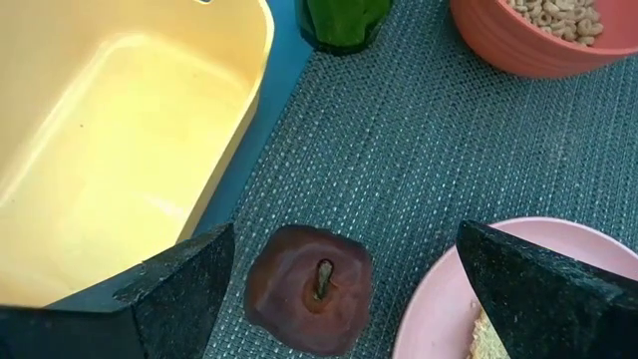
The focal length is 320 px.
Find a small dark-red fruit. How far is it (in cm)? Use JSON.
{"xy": [310, 287], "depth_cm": 14.0}
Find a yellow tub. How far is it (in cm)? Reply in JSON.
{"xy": [131, 141], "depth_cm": 21.6}
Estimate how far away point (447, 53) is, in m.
0.258
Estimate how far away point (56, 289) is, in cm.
19.1
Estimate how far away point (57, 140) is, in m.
0.211
